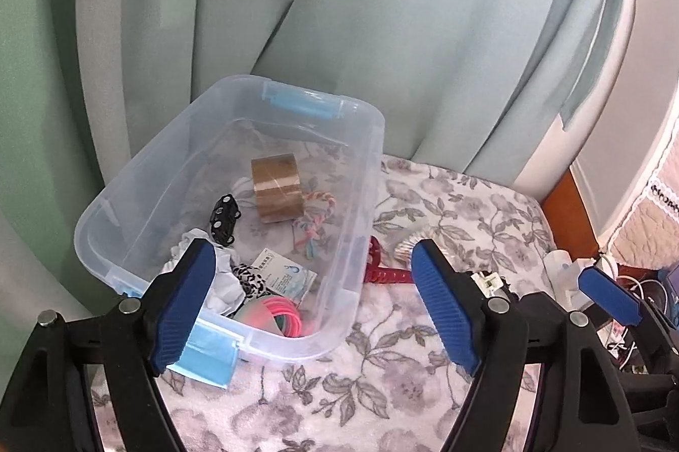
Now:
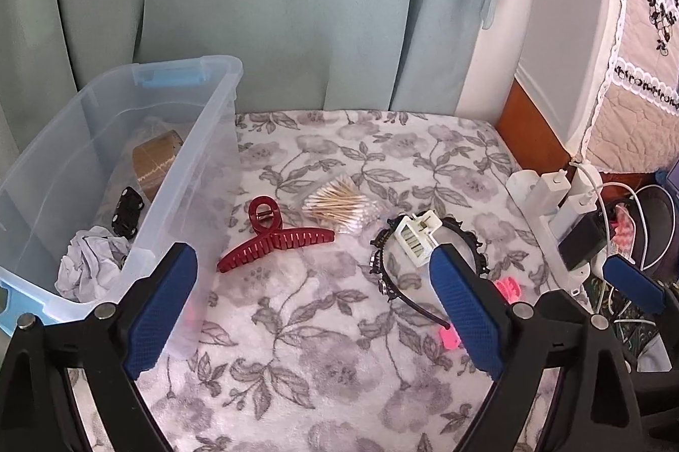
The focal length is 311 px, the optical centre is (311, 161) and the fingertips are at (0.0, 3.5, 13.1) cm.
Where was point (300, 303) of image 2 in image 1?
[386, 331]
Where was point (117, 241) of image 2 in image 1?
[232, 254]
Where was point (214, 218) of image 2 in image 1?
[316, 244]
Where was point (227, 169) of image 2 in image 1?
[333, 201]
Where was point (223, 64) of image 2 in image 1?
[366, 112]
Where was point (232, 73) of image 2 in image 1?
[378, 126]
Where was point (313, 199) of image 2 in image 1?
[406, 245]
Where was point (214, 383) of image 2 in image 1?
[307, 393]
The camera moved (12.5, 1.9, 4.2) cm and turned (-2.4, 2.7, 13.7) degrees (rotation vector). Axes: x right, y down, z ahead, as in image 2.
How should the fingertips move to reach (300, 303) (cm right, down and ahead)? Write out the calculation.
Match in image 1: (386, 331)
Lens distortion: too large to triangulate
Depth ~ 28.0 cm
Right of the camera ~ -1.0 cm
Down from the camera ~ 13.9 cm
From the fingertips = (right, down, depth) - fingertips = (-1.0, 13.9, 28.0) - (0.0, 3.5, 13.1) = (-1.0, 10.4, 14.9) cm
Between the fingers? no
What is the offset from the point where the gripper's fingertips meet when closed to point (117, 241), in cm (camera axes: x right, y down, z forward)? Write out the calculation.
Match in image 1: (232, 254)
Lens distortion: too large to triangulate
Depth ~ 26.8 cm
Right of the camera ~ -20.0 cm
Down from the camera ~ 8.3 cm
From the fingertips = (right, down, depth) - fingertips = (-20.0, 8.3, 26.8) - (0.0, 3.5, 13.1) = (-20.0, 4.8, 13.7) cm
Between the fingers? no
